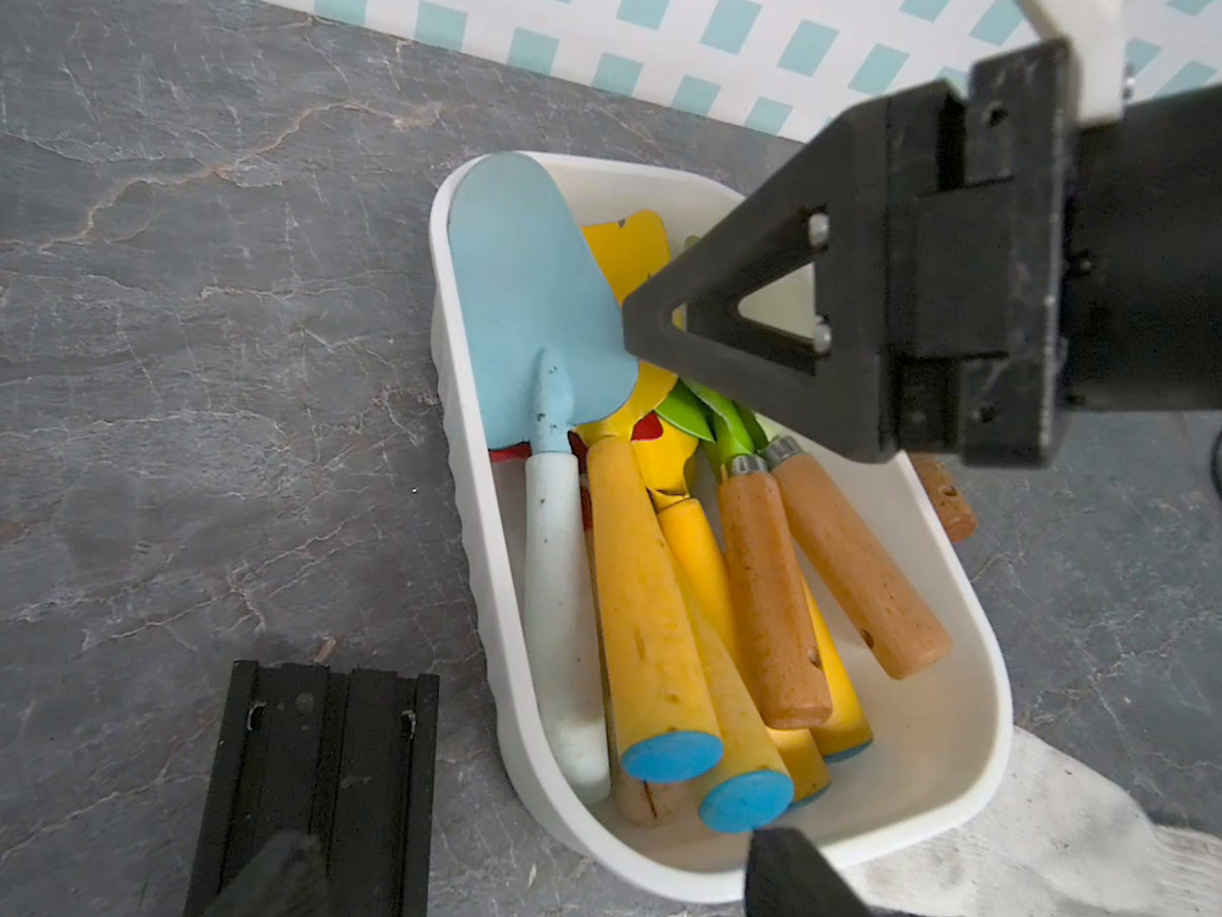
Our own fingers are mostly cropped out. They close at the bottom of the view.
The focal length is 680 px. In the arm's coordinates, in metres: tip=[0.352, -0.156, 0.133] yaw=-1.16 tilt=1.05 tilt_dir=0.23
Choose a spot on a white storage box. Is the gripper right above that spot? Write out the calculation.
White storage box: at (922, 780)
Going straight down, the gripper lands at: (415, 905)
Gap right in the picture ≈ 0.144 m
Gap up in the picture ≈ 0.029 m
Picture right, in the arm's axes = (cos(yaw), sin(yaw)) = (cos(-1.16), sin(-1.16)) = (0.399, -0.917)
Picture up, in the arm's axes = (-sin(yaw), cos(yaw)) = (0.917, 0.399)
Move = gap right · picture right + gap up · picture up = 0.144 · (0.399, -0.917) + 0.029 · (0.917, 0.399) = (0.084, -0.120) m
Target = tip + move = (0.352, -0.156) + (0.084, -0.120) = (0.436, -0.276) m
Length of the move = √(0.084² + (-0.120)²) = 0.146 m
Lined up (within 0.02 m)? 0.146 ≥ 0.02, so no
